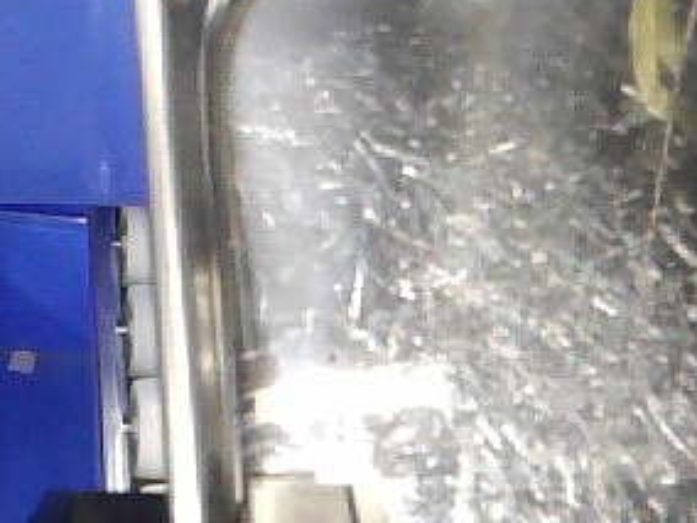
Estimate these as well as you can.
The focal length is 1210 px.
Depth of the point at (278, 217) from the viewer?
(A) 15.3 centimetres (B) 53.0 centimetres (C) 98.6 centimetres (D) 28.5 centimetres
A
Looking at this photo, what's the depth of the silver tray @ (536, 317)?
(A) 16.1 centimetres (B) 3.8 centimetres (C) 7.9 centimetres
A
Depth to the point at (641, 263), please.
(A) 16.8 centimetres (B) 57.1 centimetres (C) 105.4 centimetres (D) 30.9 centimetres
A
distance camera the point at (440, 116)
(A) 9.4 centimetres (B) 5.5 centimetres (C) 28.0 centimetres (D) 16.3 centimetres
D
How far is the point at (415, 283) from where the picture was taken?
(A) 15.7 centimetres (B) 22.2 centimetres
A
what depth is the point at (646, 69) at
(A) 3.1 centimetres (B) 9.7 centimetres (C) 5.5 centimetres (D) 17.3 centimetres
D
